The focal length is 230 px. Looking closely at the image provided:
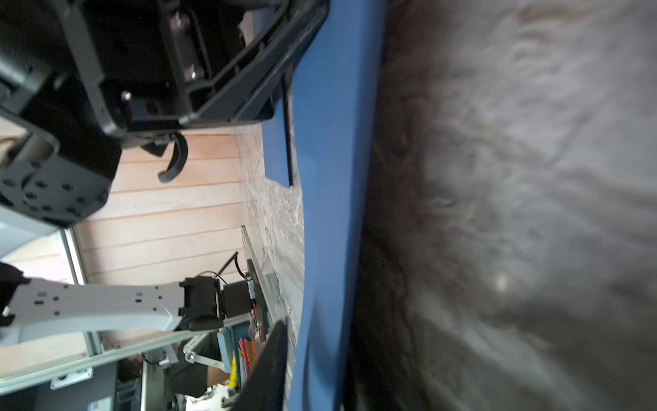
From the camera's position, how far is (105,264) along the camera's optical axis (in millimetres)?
638

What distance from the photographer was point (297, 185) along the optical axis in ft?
0.52

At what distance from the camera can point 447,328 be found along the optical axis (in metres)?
0.06

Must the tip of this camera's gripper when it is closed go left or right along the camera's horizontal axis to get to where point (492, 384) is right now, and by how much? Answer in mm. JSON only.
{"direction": "right", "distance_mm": 38}

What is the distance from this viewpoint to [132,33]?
0.355 ft

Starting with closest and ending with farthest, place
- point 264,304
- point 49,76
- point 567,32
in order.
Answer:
point 567,32, point 49,76, point 264,304

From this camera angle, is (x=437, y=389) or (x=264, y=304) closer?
(x=437, y=389)

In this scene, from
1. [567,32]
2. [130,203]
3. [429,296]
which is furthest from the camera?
[130,203]

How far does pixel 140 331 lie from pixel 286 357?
82.0 centimetres

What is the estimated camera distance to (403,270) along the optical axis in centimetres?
7.2

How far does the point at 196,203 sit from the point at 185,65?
65.9cm

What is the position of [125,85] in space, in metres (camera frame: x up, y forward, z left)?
(0.052, 0.109, 0.091)

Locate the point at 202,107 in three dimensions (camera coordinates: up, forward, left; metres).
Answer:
(0.046, 0.118, 0.059)

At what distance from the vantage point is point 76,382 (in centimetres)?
66.5

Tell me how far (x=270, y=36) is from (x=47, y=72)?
0.504 ft

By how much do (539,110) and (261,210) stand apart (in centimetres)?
31.4

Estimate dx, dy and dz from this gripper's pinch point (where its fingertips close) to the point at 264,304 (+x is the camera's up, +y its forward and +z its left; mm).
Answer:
(-110, 295, 90)

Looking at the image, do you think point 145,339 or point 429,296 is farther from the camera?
point 145,339

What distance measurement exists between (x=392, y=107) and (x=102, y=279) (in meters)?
0.87

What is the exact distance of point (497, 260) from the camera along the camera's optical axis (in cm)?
4.6

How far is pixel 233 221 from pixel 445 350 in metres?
0.75

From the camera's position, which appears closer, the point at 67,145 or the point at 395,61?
the point at 395,61

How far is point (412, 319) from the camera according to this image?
7.1 centimetres

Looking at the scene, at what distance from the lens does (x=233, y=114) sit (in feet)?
0.44

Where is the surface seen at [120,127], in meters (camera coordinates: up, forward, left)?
(0.034, 0.110, 0.094)

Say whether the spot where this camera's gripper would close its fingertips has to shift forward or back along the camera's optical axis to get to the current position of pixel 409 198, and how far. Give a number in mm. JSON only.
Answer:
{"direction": "back", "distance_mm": 29}

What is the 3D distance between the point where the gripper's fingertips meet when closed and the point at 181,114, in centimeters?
12.4
